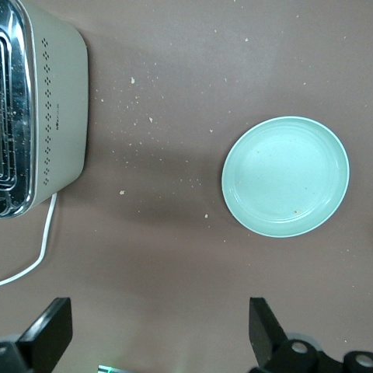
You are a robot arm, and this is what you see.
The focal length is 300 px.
is the pale green plate near [284, 176] more right than the gripper fingers
Yes or no? -> Yes.
How big a vertical shift, in the gripper's own frame, aims the gripper at the pale green plate near [284, 176], in cm? Roughly is fine. -> 5 cm up.
By how much should the gripper move forward to bring its tips level with the pale green plate near [284, 176], in cm? Roughly is fine. -> Approx. 33 cm.
